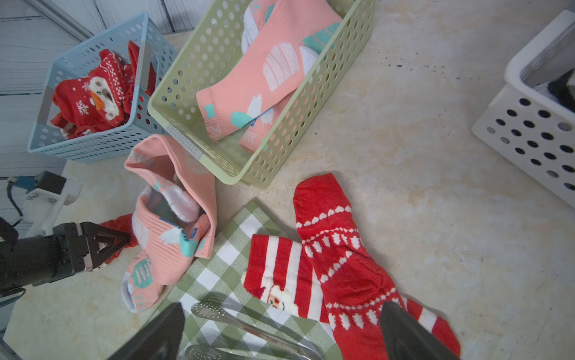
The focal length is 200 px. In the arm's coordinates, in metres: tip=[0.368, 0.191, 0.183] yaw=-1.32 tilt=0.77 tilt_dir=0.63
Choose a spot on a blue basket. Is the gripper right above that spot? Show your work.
Blue basket: pixel (112, 143)
Spot straight below the gripper: (327, 271)
Gap right in the image: about -0.373 m
Gap up in the image: about 0.193 m
Image right, in the arm's axes = (cos(yaw), sin(yaw)) = (cos(-1.32), sin(-1.32)) = (0.248, -0.969)
Image up, in the arm's axes = (-sin(yaw), cos(yaw)) = (0.969, 0.248)
Move = gap right * image right + gap up * image up = -0.373 * (0.248, -0.969) + 0.193 * (0.969, 0.248) = (0.095, 0.409) m
New position = tip + move = (0.368, 0.191) + (0.095, 0.409) = (0.463, 0.600) m
Distance to move = sqrt(0.095^2 + 0.409^2) = 0.420 m
Lined up (within 0.02 m)? 0.420 >= 0.02, so no
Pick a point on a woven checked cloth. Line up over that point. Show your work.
Woven checked cloth: pixel (210, 280)
Spot straight below the gripper: (327, 271)
Gap right in the image: about -0.165 m
Gap up in the image: about -0.019 m
Image right, in the arm's axes = (cos(yaw), sin(yaw)) = (cos(-1.32), sin(-1.32)) = (0.248, -0.969)
Image up, in the arm's axes = (-sin(yaw), cos(yaw)) = (0.969, 0.248)
Move = gap right * image right + gap up * image up = -0.165 * (0.248, -0.969) + (-0.019) * (0.969, 0.248) = (-0.059, 0.155) m
New position = tip + move = (0.368, 0.191) + (-0.059, 0.155) = (0.309, 0.346) m
Distance to move = sqrt((-0.059)^2 + 0.155^2) = 0.166 m
Lined up before the move (within 0.02 m)? 0.166 >= 0.02, so no
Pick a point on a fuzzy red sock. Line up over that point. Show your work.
Fuzzy red sock: pixel (358, 285)
Spot straight below the gripper: (327, 271)
Gap right in the image: about 0.032 m
Gap up in the image: about -0.012 m
Image right, in the arm's axes = (cos(yaw), sin(yaw)) = (cos(-1.32), sin(-1.32)) = (0.248, -0.969)
Image up, in the arm's axes = (-sin(yaw), cos(yaw)) = (0.969, 0.248)
Move = gap right * image right + gap up * image up = 0.032 * (0.248, -0.969) + (-0.012) * (0.969, 0.248) = (-0.004, -0.034) m
New position = tip + move = (0.368, 0.191) + (-0.004, -0.034) = (0.364, 0.157) m
Distance to move = sqrt((-0.004)^2 + (-0.034)^2) = 0.034 m
Lined up before the move (within 0.02 m)? 0.034 >= 0.02, so no
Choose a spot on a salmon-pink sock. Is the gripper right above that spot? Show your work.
Salmon-pink sock: pixel (302, 24)
Spot straight below the gripper: (327, 271)
Gap right in the image: about -0.011 m
Gap up in the image: about 0.272 m
Image right, in the arm's axes = (cos(yaw), sin(yaw)) = (cos(-1.32), sin(-1.32)) = (0.248, -0.969)
Image up, in the arm's axes = (-sin(yaw), cos(yaw)) = (0.969, 0.248)
Move = gap right * image right + gap up * image up = -0.011 * (0.248, -0.969) + 0.272 * (0.969, 0.248) = (0.261, 0.078) m
New position = tip + move = (0.368, 0.191) + (0.261, 0.078) = (0.629, 0.269) m
Distance to move = sqrt(0.261^2 + 0.078^2) = 0.272 m
Lined up (within 0.02 m)? 0.272 >= 0.02, so no
